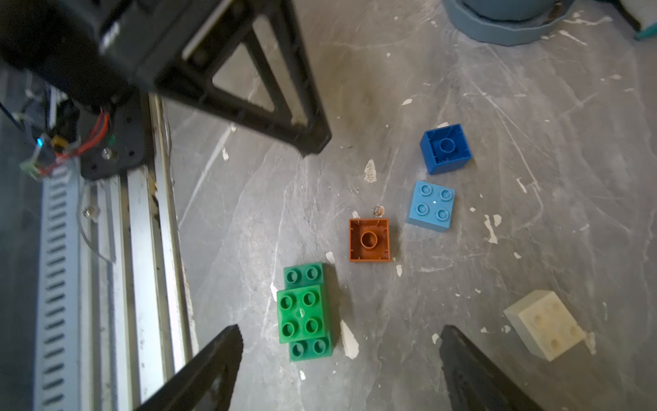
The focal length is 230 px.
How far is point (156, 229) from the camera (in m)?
0.222
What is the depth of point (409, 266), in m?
0.197
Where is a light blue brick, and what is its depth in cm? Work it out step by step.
Location: (432, 203)
Opposite edges: (411, 201), (452, 211)
Size in the image = √((452 - 411)² + (211 - 201)²) = 42 px
Physical size ≈ 3.2 cm
Distance = focal length · physical size / size in the image = 230 · 3.2 / 42 = 17.5 cm
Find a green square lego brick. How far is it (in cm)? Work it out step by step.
Location: (299, 276)
Opposite edges: (284, 277), (323, 272)
Size in the image = √((323 - 284)² + (277 - 272)²) = 39 px
Physical size ≈ 3.1 cm
Distance = focal length · physical size / size in the image = 230 · 3.1 / 39 = 18.3 cm
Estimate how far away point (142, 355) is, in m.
0.192
